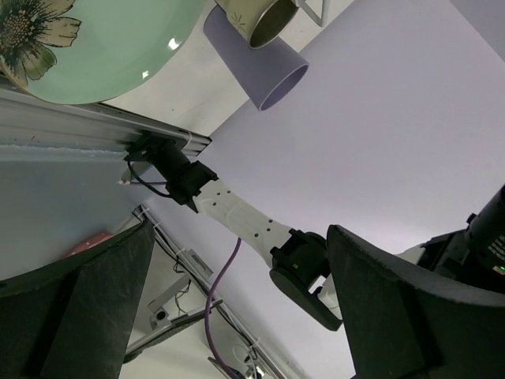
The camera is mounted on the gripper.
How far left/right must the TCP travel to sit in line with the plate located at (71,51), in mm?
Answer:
155 mm left
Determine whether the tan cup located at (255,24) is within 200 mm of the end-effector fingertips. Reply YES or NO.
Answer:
NO
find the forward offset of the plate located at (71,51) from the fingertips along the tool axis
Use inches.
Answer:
7.2 in
